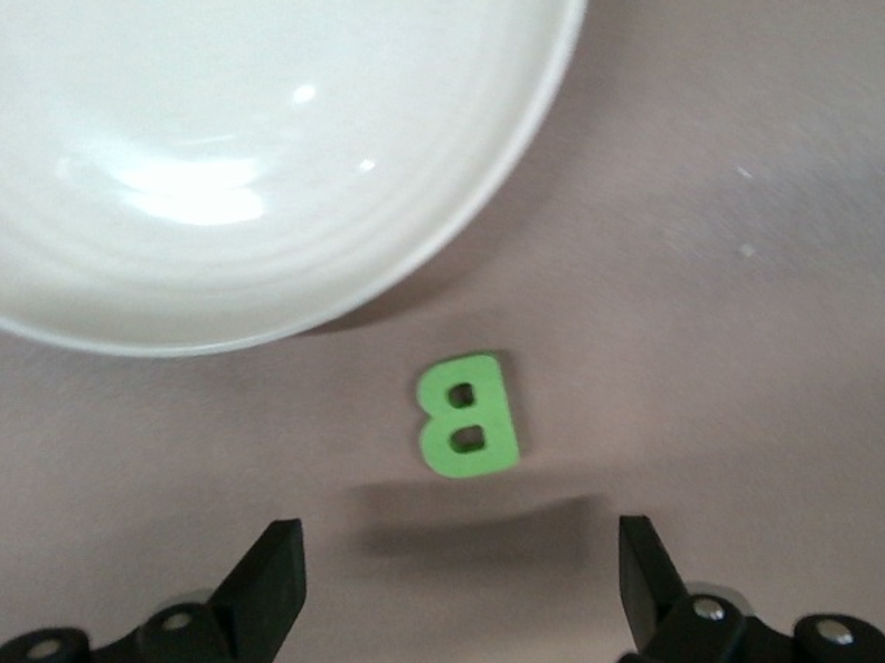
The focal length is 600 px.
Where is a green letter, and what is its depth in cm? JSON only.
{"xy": [468, 435], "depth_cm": 16.5}
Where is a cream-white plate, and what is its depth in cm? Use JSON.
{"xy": [253, 126], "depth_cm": 15.7}
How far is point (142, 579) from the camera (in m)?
0.170
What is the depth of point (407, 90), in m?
0.154
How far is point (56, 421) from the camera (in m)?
0.167
